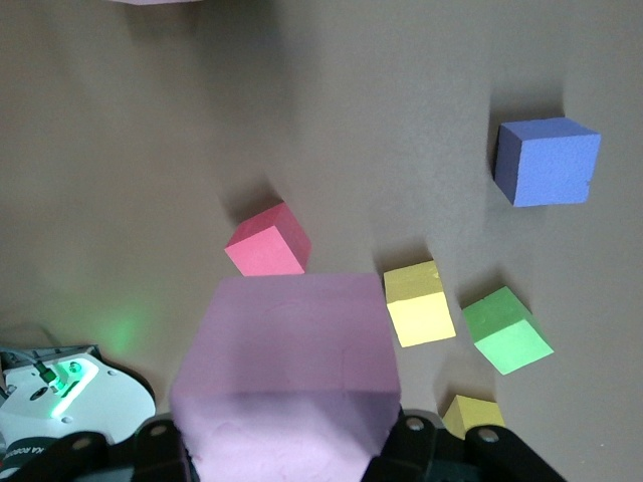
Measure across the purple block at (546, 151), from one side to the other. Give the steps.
True span ≈ 7.7 cm
Edges: (544, 119), (550, 204)
Span in the image = √((550 - 544)² + (204 - 119)²) = 85 px
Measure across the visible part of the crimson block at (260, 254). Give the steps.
True span ≈ 7.9 cm
Edges: (237, 268), (302, 229)
Span in the image = √((302 - 237)² + (268 - 229)²) = 76 px
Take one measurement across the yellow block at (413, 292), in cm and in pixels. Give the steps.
True span ≈ 8.4 cm
Edges: (406, 266), (427, 342)
Span in the image = √((427 - 406)² + (342 - 266)²) = 79 px
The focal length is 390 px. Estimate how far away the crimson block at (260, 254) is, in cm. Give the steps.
Distance from the camera = focal length × true span / span in the image = 390 × 7.9 / 76 = 40.5 cm
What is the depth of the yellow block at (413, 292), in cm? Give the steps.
Distance from the camera = focal length × true span / span in the image = 390 × 8.4 / 79 = 41.5 cm
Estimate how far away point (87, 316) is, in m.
0.519
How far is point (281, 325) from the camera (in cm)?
13.4
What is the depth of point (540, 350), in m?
0.405
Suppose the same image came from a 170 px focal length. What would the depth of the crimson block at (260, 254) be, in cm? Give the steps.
Distance from the camera = focal length × true span / span in the image = 170 × 7.9 / 76 = 17.7 cm
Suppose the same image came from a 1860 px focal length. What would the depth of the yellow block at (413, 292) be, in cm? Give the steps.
Distance from the camera = focal length × true span / span in the image = 1860 × 8.4 / 79 = 197.8 cm
